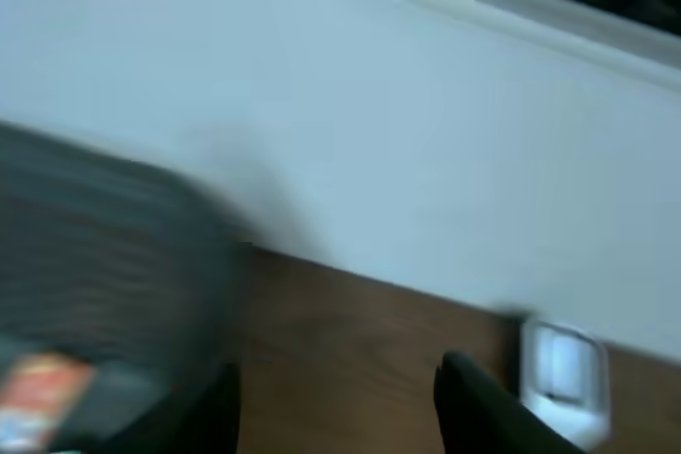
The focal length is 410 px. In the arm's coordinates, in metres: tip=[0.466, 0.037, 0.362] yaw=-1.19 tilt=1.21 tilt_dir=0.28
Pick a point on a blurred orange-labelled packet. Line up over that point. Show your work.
Blurred orange-labelled packet: at (25, 397)
Going straight down, the gripper lands: below the picture
Gap right in the picture: about -0.188 m
Gap up in the picture: about 0.084 m
Picture right, in the arm's axes = (cos(yaw), sin(yaw)) = (cos(-1.19), sin(-1.19)) = (0.372, -0.928)
Picture up, in the arm's axes = (-sin(yaw), cos(yaw)) = (0.928, 0.372)
Move = gap right * picture right + gap up * picture up = -0.188 * (0.372, -0.928) + 0.084 * (0.928, 0.372) = (0.008, 0.206) m
Goal = tip + move = (0.466, 0.037) + (0.008, 0.206) = (0.474, 0.243) m
Length of the move = sqrt(0.008^2 + 0.206^2) = 0.206 m
Already lined up (within 0.02 m)? 0.206 >= 0.02, so no
